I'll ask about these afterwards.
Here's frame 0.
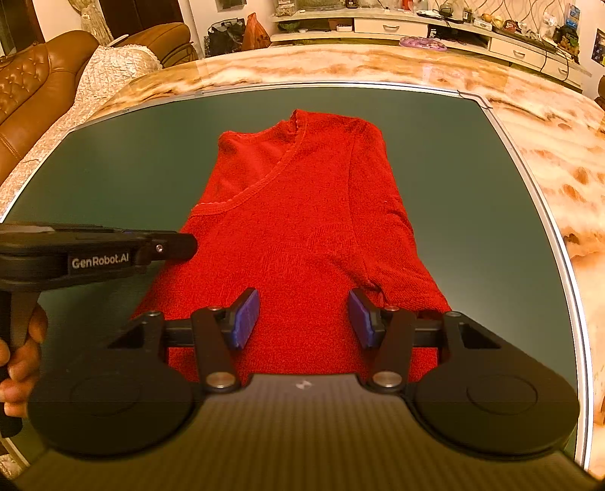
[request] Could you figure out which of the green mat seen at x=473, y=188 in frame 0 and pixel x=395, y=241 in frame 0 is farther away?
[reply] The green mat seen at x=473, y=188 in frame 0
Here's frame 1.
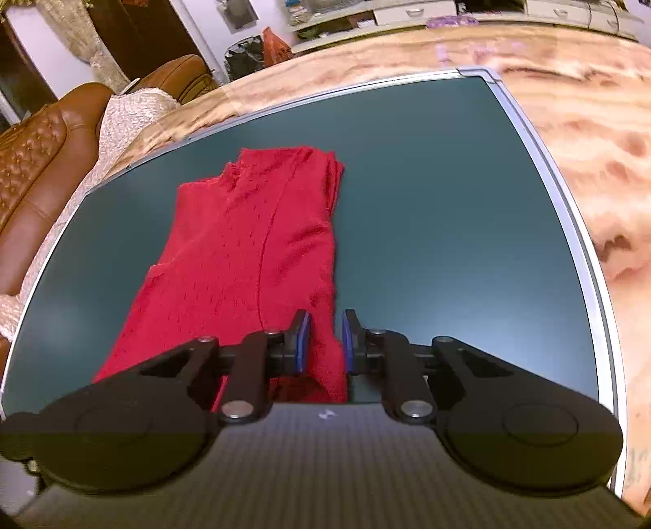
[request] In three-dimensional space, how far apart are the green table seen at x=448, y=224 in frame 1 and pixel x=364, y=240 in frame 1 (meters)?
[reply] About 0.056 meters
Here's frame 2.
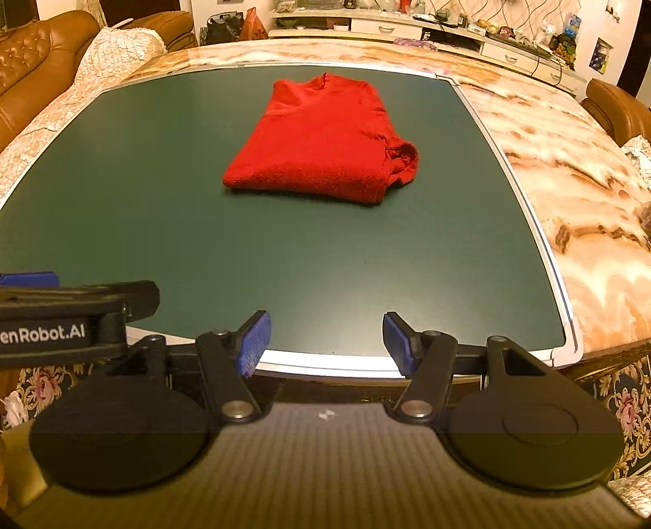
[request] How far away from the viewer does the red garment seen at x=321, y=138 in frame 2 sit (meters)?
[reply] About 0.314 meters
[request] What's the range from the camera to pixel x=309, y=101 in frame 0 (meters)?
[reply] About 0.340 meters
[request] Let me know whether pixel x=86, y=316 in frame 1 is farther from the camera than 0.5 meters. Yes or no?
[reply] No
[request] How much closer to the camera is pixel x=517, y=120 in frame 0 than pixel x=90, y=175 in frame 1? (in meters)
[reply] 0.801 meters
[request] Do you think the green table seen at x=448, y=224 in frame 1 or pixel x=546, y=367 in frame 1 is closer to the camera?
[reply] Pixel x=546, y=367 in frame 1
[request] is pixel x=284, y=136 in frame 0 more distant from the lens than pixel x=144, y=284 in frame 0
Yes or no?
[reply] Yes
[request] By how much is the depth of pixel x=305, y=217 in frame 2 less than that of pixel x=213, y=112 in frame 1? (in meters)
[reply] 0.231 meters
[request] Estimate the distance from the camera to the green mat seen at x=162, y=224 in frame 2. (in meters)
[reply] About 0.278 meters
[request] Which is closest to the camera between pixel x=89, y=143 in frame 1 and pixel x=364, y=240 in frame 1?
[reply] Pixel x=364, y=240 in frame 1
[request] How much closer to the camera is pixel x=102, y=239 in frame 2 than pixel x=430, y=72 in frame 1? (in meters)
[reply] 0.068 meters
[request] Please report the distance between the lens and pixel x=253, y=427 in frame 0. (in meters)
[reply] About 0.044 meters
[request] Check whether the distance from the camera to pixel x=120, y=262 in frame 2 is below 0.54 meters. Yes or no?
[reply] Yes
